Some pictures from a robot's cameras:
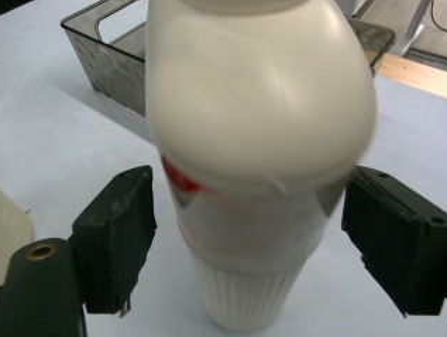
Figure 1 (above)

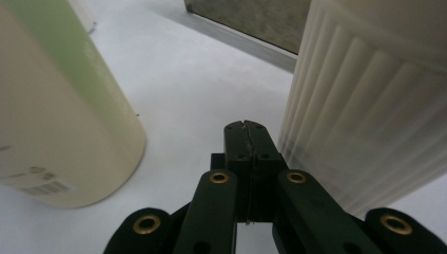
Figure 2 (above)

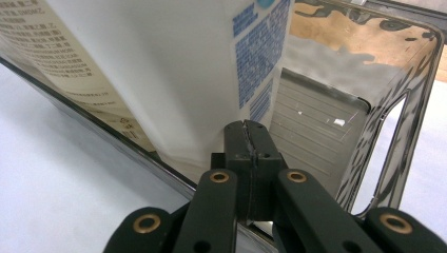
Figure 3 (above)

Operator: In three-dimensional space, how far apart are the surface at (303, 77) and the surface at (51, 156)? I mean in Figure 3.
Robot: 23.3 cm
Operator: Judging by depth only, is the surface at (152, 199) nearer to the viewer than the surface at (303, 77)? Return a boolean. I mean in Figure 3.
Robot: true
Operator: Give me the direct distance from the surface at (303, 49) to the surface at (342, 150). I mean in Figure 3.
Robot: 9.0 cm
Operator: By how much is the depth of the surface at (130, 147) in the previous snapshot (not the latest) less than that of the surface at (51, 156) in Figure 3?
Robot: 5.0 cm
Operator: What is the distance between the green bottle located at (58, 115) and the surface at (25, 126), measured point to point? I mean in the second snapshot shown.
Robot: 1.1 cm
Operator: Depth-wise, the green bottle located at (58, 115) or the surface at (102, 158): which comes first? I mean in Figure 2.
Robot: the green bottle located at (58, 115)
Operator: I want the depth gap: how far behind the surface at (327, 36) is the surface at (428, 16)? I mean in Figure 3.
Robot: 98.2 cm
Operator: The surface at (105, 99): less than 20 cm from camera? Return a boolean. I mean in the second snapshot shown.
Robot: true
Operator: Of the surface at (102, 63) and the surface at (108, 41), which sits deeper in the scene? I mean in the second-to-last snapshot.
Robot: the surface at (108, 41)
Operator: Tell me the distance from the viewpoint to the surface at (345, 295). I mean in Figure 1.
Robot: 20.3 cm
